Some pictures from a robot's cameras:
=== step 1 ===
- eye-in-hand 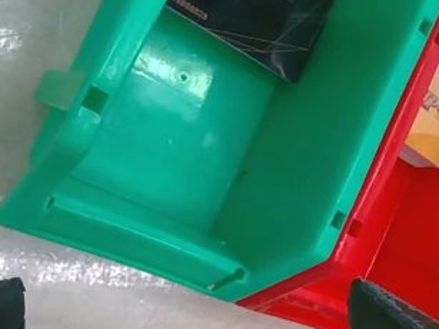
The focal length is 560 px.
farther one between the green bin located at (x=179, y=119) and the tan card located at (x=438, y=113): the tan card
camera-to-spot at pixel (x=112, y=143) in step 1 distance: 253 mm
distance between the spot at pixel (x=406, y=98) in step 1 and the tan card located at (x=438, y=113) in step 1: 92 mm
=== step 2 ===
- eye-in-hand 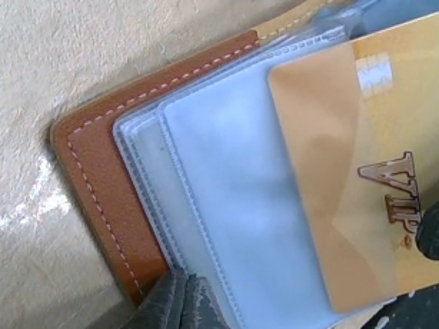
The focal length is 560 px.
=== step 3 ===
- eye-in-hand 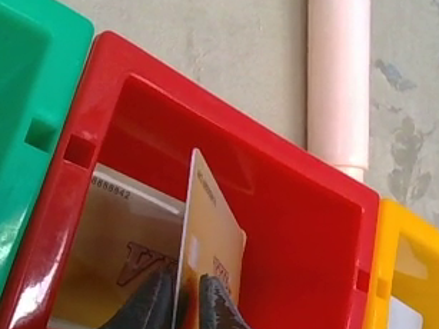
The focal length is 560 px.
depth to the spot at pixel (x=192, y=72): 267 mm
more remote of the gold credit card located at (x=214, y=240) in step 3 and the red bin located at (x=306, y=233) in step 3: the red bin
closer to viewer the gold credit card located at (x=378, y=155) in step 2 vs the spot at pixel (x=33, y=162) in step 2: the spot at pixel (x=33, y=162) in step 2
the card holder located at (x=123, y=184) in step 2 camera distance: 132 mm
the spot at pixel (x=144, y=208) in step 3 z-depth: 200 mm
